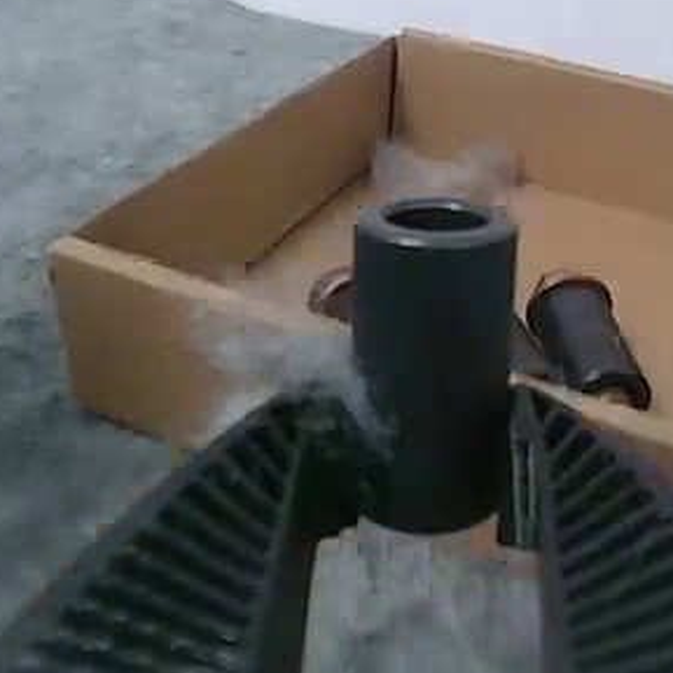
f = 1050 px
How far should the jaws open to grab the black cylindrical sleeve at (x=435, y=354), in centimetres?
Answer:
About 1.7 cm.
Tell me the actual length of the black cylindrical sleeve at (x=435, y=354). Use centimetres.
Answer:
About 3.8 cm.
